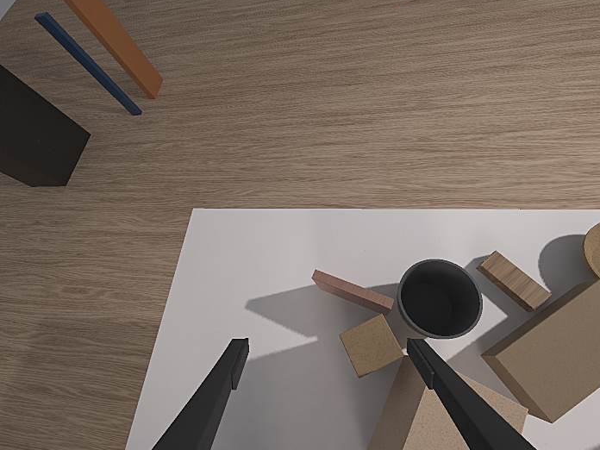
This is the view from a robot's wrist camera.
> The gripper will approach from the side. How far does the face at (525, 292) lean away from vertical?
Roughly 90 degrees
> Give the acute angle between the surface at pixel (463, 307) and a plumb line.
Roughly 11 degrees
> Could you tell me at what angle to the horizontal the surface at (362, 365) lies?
Roughly 0 degrees
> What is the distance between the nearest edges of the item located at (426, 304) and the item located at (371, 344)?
Roughly 0.030 metres
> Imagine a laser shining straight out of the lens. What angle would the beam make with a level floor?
Roughly 63 degrees
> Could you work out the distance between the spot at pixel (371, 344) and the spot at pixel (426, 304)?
Roughly 0.181 metres
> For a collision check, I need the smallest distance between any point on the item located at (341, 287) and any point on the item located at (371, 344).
Roughly 0.016 metres
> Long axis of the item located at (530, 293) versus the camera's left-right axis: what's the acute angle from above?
Roughly 52 degrees
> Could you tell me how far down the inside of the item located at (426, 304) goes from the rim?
Roughly 0.086 metres
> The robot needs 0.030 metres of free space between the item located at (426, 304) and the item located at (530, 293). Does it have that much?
Yes
